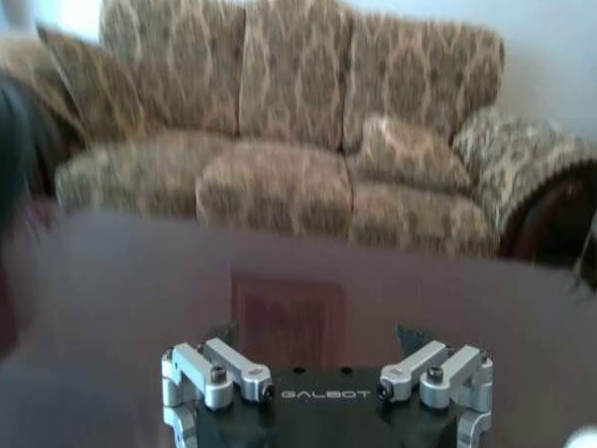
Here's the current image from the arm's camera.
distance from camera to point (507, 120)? 136 centimetres
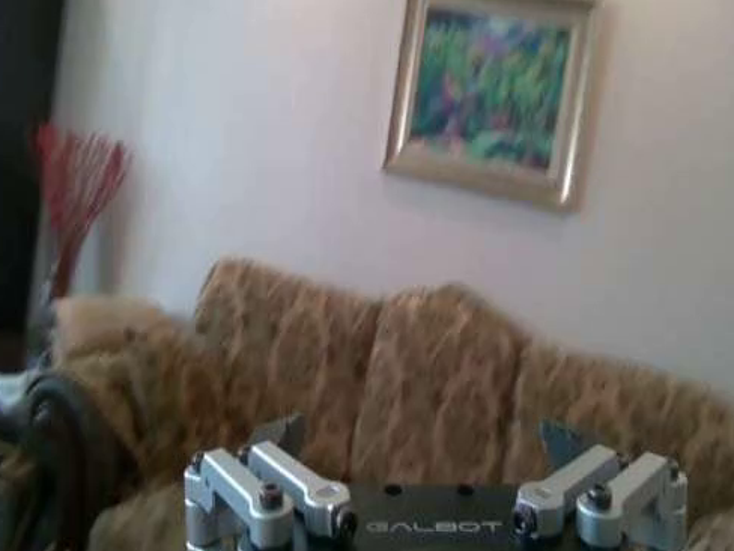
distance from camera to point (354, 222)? 218 centimetres
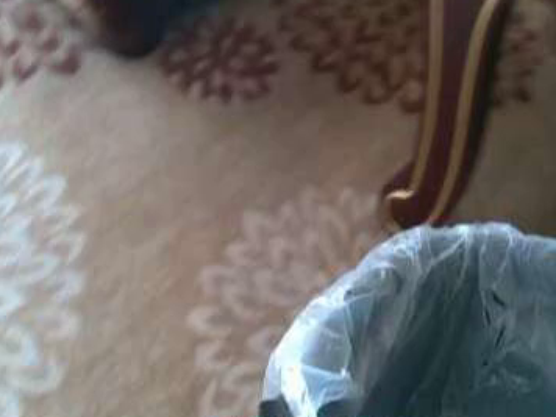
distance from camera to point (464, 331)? 26 centimetres
